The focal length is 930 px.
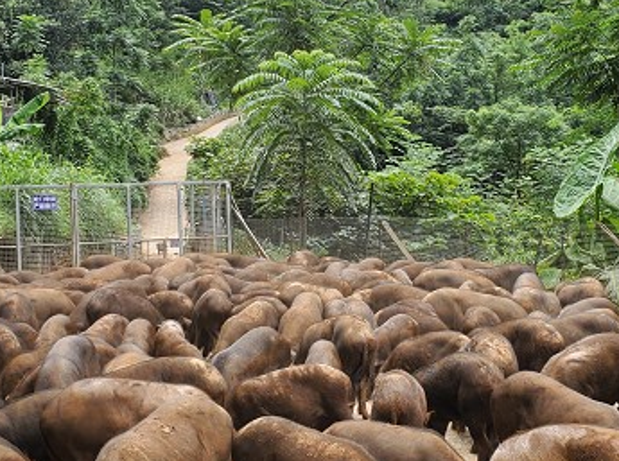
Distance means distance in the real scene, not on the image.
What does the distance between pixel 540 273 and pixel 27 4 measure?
92.7ft

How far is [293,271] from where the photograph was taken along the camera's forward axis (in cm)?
1405

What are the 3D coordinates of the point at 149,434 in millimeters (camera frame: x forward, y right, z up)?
(5681, -952, -1229)

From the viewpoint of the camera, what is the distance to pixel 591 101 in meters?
15.6

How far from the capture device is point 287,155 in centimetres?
2041

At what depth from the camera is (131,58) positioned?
38.4 m

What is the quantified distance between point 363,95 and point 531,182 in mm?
4995

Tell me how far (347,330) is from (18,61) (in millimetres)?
30334

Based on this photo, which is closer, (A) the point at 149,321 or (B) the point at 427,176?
(A) the point at 149,321

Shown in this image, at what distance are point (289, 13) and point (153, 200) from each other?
12379 millimetres

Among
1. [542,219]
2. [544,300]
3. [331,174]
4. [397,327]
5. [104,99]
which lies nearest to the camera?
[397,327]

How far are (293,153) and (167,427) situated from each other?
14783 millimetres

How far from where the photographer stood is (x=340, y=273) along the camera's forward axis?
563 inches

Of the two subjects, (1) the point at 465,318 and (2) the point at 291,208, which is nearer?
(1) the point at 465,318

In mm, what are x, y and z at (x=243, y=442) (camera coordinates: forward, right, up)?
(6017, -418, -1356)

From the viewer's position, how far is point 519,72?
28258 mm

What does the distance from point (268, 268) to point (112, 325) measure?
5.32 m

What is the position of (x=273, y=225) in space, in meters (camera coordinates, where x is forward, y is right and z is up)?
(20.69, -0.77, 0.12)

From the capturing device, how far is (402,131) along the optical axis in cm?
2552

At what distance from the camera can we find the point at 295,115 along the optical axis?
19.7 m

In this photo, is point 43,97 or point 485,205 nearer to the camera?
point 485,205

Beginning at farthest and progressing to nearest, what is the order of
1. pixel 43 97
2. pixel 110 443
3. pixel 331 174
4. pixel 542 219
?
1. pixel 43 97
2. pixel 331 174
3. pixel 542 219
4. pixel 110 443

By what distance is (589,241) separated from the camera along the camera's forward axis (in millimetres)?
15393
